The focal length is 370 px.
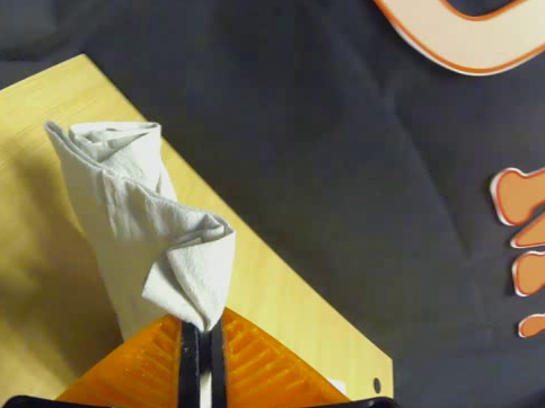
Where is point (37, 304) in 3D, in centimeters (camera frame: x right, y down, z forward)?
(-20.8, 11.5, 27.1)

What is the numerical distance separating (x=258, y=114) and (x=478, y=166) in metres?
0.348

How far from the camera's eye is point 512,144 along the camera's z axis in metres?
0.445

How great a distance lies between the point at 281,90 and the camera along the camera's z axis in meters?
0.459

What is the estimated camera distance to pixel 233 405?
0.266ft

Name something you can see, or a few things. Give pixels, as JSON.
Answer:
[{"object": "white trousers", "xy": [142, 224]}]

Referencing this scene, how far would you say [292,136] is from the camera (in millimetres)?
504

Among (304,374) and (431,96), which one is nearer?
(304,374)

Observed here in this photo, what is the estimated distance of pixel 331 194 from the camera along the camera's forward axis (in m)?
0.564

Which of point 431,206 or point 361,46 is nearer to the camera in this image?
point 361,46

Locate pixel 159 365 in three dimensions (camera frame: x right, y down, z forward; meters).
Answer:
(-0.031, 0.057, 0.097)

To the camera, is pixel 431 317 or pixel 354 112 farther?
pixel 431 317

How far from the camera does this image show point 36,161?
1.083 feet

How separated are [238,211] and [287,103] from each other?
0.761 feet

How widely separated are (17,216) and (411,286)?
0.661 m

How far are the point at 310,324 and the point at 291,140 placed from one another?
1.298 feet

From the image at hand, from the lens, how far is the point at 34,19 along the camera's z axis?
318 millimetres

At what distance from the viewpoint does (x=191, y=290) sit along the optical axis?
12.7cm
